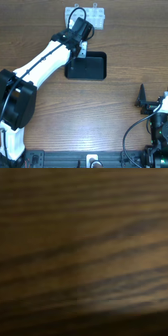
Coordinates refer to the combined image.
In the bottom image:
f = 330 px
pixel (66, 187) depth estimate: 18.2 centimetres
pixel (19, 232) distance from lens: 17.2 centimetres
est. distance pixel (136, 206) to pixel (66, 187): 3.8 centimetres
